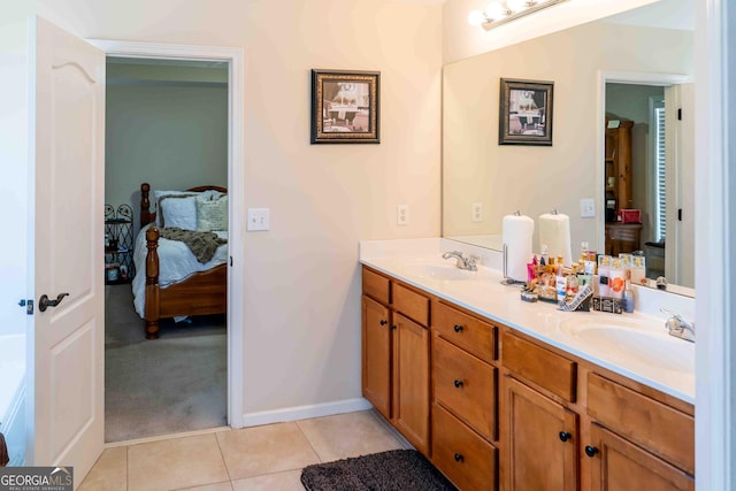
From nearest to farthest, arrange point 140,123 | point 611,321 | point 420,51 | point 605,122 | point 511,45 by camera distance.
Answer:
1. point 611,321
2. point 605,122
3. point 511,45
4. point 420,51
5. point 140,123

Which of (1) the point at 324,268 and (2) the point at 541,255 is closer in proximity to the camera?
(2) the point at 541,255

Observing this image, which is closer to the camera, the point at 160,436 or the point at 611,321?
the point at 611,321

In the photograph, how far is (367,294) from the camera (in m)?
3.22

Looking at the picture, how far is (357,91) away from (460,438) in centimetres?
190

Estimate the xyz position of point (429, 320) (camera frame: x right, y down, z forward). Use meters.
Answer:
(0.27, 0.33, 2.52)

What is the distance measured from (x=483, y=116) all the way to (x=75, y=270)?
2.13 metres

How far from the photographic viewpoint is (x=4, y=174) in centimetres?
268

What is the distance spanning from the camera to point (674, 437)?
1331 millimetres

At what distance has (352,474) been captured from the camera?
8.52 feet

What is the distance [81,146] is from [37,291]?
71cm

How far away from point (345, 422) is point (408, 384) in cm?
64

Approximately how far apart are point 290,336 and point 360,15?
1810 millimetres

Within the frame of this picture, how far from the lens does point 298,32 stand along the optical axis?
3.09 metres

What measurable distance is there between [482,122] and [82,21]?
2038 millimetres

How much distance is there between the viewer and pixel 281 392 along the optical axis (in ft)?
10.5

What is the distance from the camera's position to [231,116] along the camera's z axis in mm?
2998

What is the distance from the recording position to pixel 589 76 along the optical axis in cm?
238

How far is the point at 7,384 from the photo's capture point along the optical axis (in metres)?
2.23

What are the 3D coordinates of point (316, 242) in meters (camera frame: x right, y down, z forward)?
(-0.28, -0.02, 3.21)

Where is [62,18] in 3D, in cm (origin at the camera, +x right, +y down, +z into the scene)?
(-142, -106, 270)

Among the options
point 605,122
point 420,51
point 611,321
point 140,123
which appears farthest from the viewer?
point 140,123

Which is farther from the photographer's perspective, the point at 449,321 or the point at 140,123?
the point at 140,123
